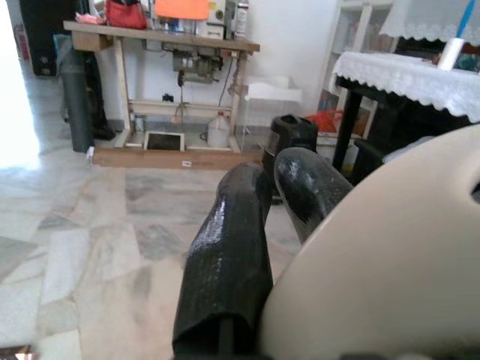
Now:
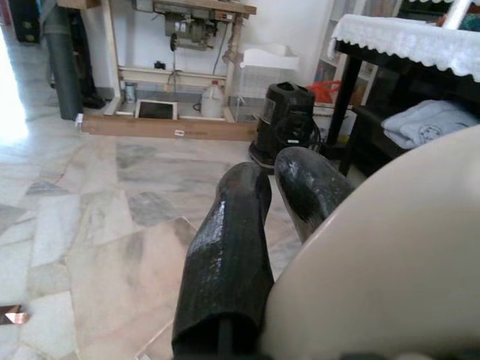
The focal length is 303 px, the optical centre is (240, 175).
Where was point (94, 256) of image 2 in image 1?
[103, 292]
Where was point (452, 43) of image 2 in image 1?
[447, 84]
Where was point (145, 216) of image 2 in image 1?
[153, 250]
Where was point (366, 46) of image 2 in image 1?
[365, 83]
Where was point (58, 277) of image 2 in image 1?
[67, 315]
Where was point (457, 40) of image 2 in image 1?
[452, 82]
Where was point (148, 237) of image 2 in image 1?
[156, 272]
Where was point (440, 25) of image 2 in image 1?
[436, 64]
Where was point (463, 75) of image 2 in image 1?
[458, 115]
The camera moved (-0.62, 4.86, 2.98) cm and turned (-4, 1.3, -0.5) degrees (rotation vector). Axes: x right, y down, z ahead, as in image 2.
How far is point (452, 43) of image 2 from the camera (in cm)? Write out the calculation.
In image 1: (447, 84)
Lens distortion: small
With the camera's turn undone = (447, 84) rotated by (4, -1.3, 0.5) degrees = (443, 64)
Parallax in y = 64 - 43 = 21 px
Pixels from centre = 64 - 175 = -111 px
Depth = (focal length * move down - pixels from centre * move ahead) / parallax = (303 * 4.86 - (-111) * 2.98) / 21 = (1472.58 - (-330.78)) / 21 = 1803.36 / 21 = 85.9 cm
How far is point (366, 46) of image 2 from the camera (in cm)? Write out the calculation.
In image 1: (365, 83)
Lens distortion: small
With the camera's turn undone = (365, 83) rotated by (4, -1.3, 0.5) degrees = (361, 61)
Parallax in y = 61 - 46 = 15 px
Pixels from centre = 61 - 175 = -114 px
Depth = (focal length * move down - pixels from centre * move ahead) / parallax = (303 * 4.86 - (-114) * 2.98) / 15 = (1472.58 - (-339.72)) / 15 = 1812.3 / 15 = 120.8 cm
